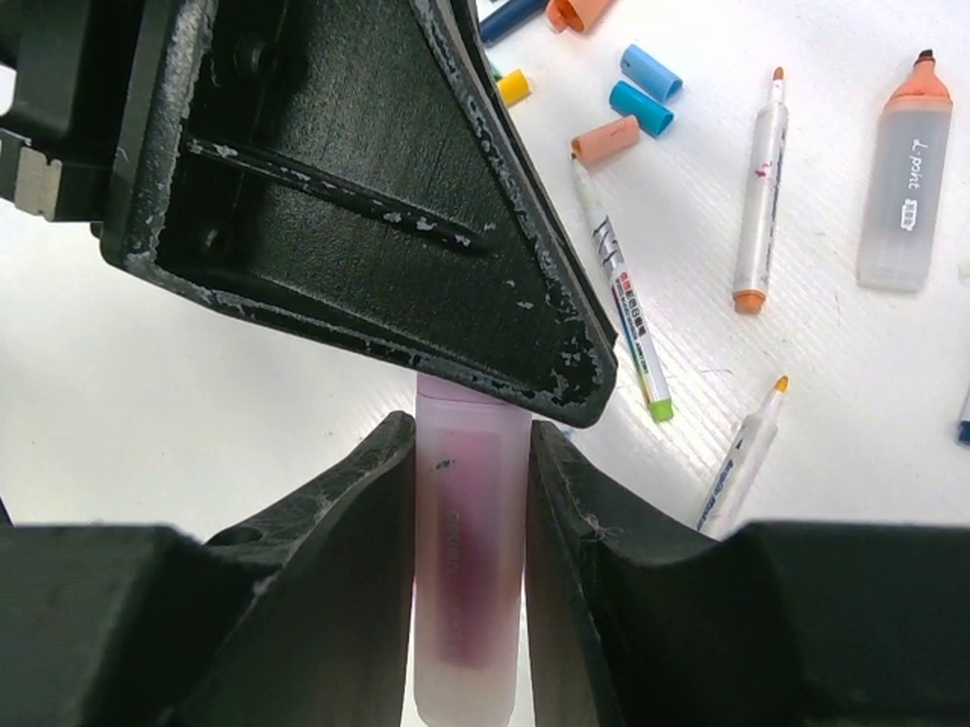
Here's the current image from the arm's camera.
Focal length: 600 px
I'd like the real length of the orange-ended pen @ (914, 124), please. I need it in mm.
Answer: 102 millimetres.
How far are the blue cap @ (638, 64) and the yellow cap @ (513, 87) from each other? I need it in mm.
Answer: 61 millimetres.
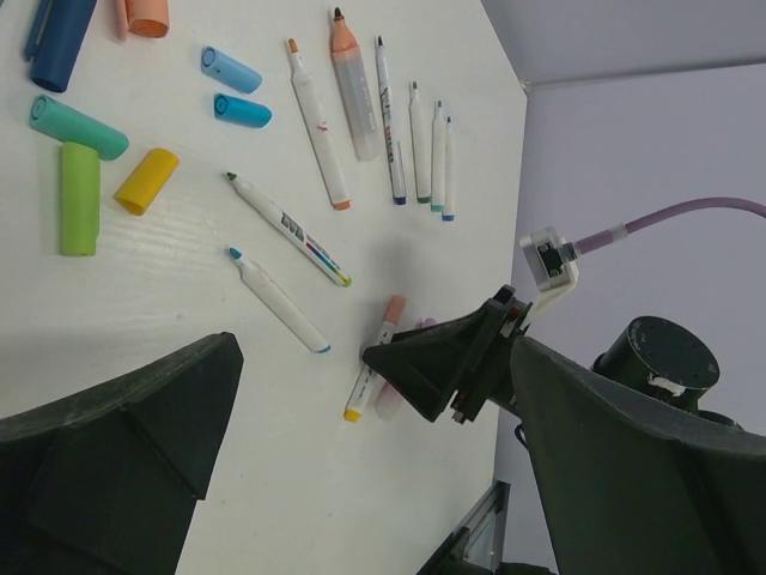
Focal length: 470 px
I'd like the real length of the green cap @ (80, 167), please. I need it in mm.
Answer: 42 millimetres.
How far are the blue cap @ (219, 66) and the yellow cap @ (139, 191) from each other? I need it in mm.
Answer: 78 millimetres.
